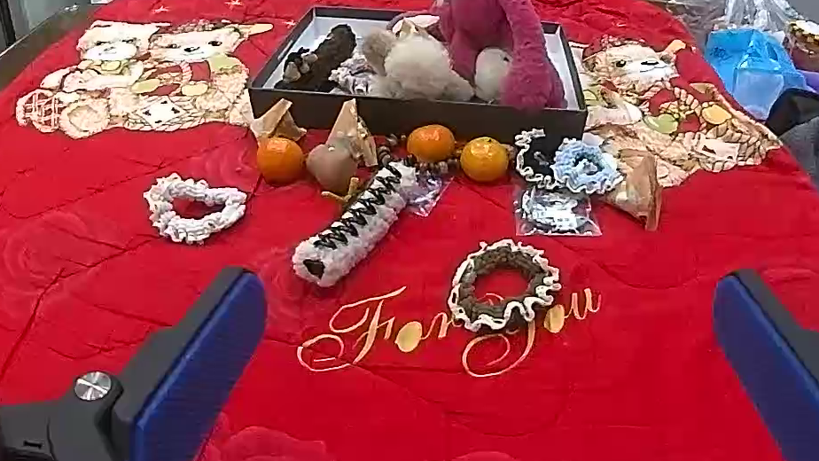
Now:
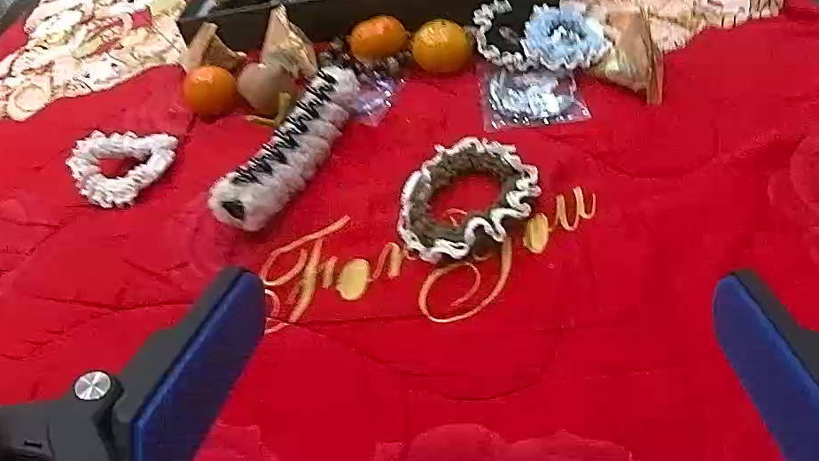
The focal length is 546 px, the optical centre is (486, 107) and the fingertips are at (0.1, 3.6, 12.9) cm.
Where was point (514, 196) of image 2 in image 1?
[542, 289]
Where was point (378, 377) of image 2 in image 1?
[427, 412]
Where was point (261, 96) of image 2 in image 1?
[330, 174]
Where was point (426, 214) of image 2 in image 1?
[472, 294]
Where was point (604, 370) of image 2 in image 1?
[599, 422]
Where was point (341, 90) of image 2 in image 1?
[404, 184]
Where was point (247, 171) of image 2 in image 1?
[327, 238]
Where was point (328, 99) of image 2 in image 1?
[393, 189]
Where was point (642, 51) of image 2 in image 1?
[647, 187]
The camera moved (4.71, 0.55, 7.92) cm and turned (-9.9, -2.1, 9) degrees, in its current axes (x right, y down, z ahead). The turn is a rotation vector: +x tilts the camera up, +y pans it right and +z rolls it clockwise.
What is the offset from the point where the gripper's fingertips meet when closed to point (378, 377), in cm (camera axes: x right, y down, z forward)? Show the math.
Same point in image 1: (427, 412)
Lens distortion: too large to triangulate
Depth ≈ 21.1 cm
Right of the camera ≈ -4.6 cm
Down from the camera ≈ 11.6 cm
From the fingertips = (right, down, depth) - fingertips = (-4.6, 11.6, 21.1) - (0.1, 3.6, 12.9) = (-4.7, 8.0, 8.2) cm
Would the fingertips close on that exact spot? no
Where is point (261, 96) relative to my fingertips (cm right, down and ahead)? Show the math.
Same point in image 1: (330, 174)
Lens distortion: too large to triangulate
Depth ≈ 34.1 cm
Right of the camera ≈ -15.0 cm
Down from the camera ≈ -0.8 cm
From the fingertips = (right, down, depth) - fingertips = (-15.0, -0.8, 34.1) - (0.1, 3.6, 12.9) = (-15.1, -4.4, 21.2) cm
Would the fingertips close on that exact spot? no
